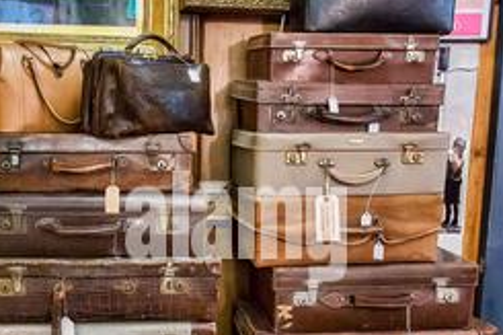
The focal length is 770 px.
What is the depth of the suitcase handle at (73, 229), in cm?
212.8
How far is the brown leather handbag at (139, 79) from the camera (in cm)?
213.6
